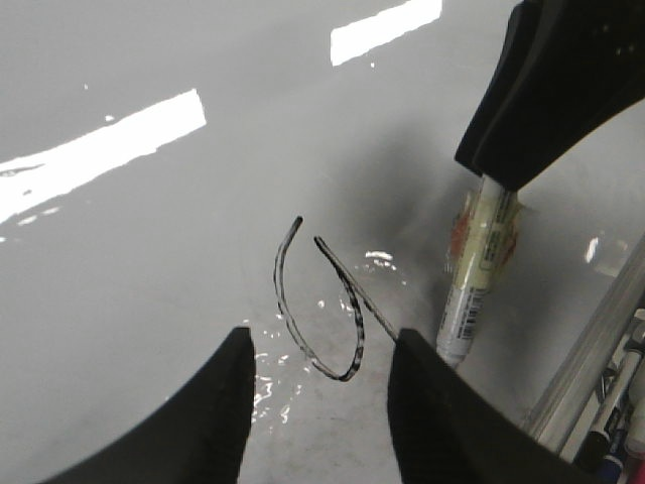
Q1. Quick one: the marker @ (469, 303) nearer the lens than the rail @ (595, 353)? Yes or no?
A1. yes

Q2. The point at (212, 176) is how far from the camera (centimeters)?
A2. 22.5 cm

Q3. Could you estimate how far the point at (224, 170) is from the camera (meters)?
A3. 0.229 m

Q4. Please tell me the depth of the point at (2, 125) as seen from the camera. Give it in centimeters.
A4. 19.4 cm

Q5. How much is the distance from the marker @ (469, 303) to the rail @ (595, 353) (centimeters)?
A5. 13.6 cm

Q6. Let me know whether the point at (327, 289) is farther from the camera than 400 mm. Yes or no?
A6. no

